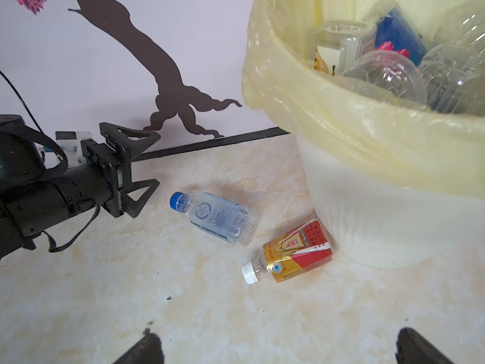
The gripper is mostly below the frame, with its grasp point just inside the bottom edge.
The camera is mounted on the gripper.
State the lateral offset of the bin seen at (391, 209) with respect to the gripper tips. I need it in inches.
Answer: 3.4in to the right
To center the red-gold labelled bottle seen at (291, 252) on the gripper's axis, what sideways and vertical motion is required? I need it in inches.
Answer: 0.8in to the right / 4.7in down
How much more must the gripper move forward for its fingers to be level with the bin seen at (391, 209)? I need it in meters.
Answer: 0.096m
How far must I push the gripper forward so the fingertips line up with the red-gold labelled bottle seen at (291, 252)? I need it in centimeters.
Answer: 21.2cm
